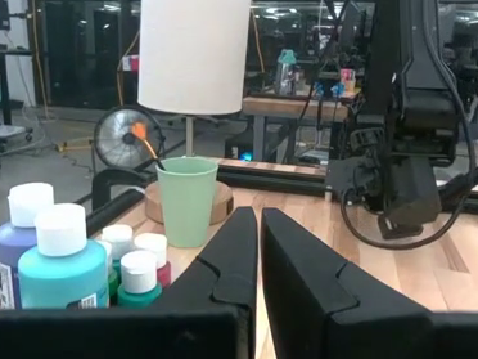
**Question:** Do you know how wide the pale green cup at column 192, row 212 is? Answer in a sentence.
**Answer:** To fit around the pale green cup at column 192, row 212, the fingers should spread 0.064 m.

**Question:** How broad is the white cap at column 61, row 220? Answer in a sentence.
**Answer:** The span of the white cap at column 61, row 220 from edge to edge is 0.026 m.

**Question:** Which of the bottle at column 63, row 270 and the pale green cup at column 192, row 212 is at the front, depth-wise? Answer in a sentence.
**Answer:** When the bottle at column 63, row 270 and the pale green cup at column 192, row 212 are compared by distance to the camera, the closer is the bottle.

